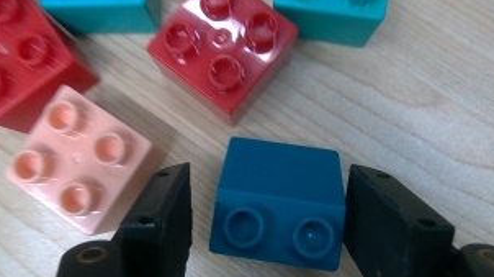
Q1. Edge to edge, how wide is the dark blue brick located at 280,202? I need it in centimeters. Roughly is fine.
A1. roughly 3 centimeters

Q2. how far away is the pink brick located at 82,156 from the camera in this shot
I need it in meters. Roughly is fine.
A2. About 0.10 meters.

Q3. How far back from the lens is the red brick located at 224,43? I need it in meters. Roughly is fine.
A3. That's 0.10 meters.

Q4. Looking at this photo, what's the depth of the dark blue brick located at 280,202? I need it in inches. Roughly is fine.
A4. That's 3 inches.

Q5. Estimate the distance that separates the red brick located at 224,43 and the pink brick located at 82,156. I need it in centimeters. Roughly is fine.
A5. ~5 centimeters

